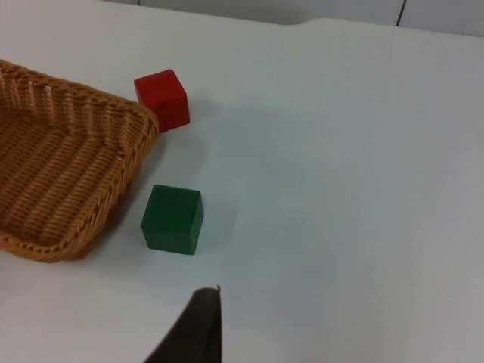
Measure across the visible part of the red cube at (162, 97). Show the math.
Physical size ≈ 6.7 cm
Endpoints: (154, 73), (173, 129)
Size in pixels = √((173 - 154)² + (129 - 73)²) = 59 px
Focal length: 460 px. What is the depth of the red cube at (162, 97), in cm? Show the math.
Distance from the camera = focal length × physical size / size in pixels = 460 × 6.7 / 59 = 52.2 cm
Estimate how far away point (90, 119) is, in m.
0.52
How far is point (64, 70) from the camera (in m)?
0.62
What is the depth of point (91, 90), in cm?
51.0
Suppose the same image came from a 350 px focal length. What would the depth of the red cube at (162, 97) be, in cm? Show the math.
Distance from the camera = focal length × physical size / size in pixels = 350 × 6.7 / 59 = 39.7 cm
